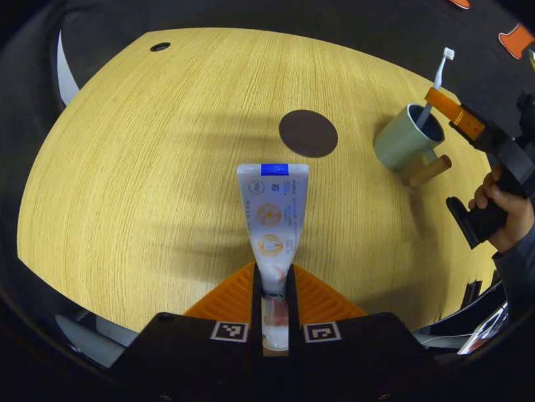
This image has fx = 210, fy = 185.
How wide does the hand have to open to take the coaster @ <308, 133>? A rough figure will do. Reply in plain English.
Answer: I'd say 4 inches.
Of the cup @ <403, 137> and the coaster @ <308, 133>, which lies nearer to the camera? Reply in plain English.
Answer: The cup sits closer.
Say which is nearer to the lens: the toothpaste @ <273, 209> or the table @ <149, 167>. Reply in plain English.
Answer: It's the toothpaste.
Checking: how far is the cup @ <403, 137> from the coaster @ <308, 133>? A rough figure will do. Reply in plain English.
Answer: It comes to 6 inches.
